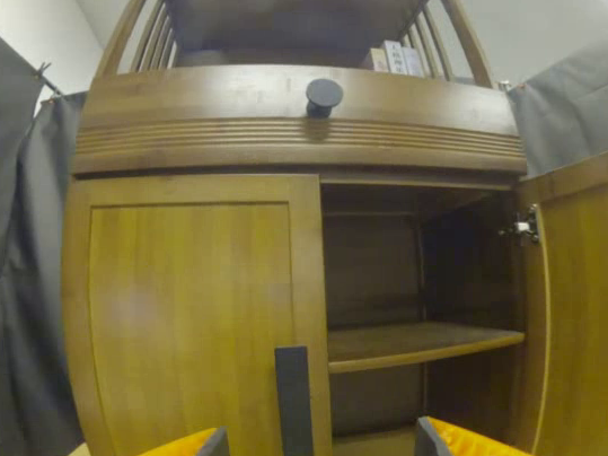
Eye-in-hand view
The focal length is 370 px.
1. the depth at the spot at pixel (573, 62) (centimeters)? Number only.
101.5
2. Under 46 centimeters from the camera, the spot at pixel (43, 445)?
No.
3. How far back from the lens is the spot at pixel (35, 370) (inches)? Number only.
32.6
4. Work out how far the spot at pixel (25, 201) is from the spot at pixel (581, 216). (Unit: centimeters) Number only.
149.4
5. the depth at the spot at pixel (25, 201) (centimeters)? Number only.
100.9
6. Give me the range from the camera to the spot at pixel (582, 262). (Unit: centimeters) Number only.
35.1
